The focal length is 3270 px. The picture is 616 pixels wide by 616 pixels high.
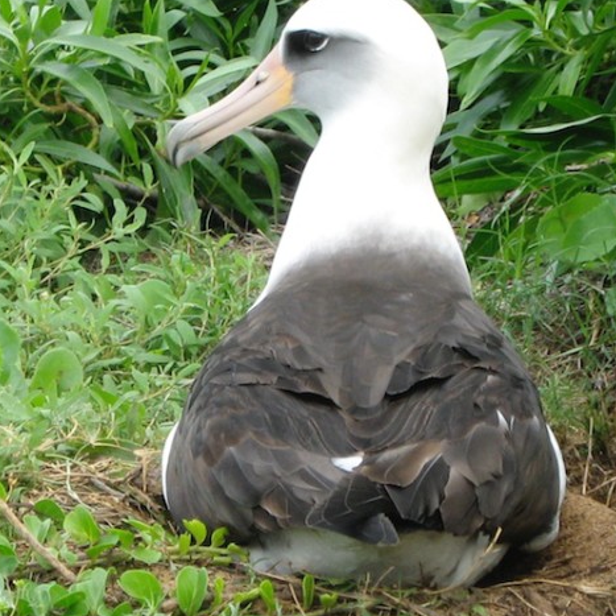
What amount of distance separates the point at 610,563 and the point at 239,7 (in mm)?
5885

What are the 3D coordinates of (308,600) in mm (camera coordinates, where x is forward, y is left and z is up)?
(7208, 0, -646)

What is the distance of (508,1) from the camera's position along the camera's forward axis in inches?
444

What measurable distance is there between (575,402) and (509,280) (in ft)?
3.36

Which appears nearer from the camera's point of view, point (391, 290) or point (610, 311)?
point (391, 290)

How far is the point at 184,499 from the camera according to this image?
762 cm

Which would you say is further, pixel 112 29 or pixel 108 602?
pixel 112 29

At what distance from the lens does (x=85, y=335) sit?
10.1m

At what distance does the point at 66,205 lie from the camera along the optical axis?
37.2 ft

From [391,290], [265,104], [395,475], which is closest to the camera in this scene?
[395,475]

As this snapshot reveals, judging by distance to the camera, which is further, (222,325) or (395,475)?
(222,325)

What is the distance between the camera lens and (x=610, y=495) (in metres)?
9.35

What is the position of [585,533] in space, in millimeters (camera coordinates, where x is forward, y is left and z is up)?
(8485, -719, -586)

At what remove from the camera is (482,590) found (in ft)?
25.2

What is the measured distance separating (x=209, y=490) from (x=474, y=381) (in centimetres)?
66

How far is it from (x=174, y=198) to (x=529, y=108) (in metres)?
1.51

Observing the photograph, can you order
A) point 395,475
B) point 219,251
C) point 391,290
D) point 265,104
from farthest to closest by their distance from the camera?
point 219,251 → point 265,104 → point 391,290 → point 395,475

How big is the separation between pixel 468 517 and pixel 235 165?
578 cm

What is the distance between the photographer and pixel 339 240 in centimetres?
885

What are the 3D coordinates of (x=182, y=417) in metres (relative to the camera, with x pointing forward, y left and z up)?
(7.98, 0.31, -0.27)

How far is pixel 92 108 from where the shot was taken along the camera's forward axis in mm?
12204

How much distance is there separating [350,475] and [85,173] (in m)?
5.24

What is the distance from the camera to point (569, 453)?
961 centimetres
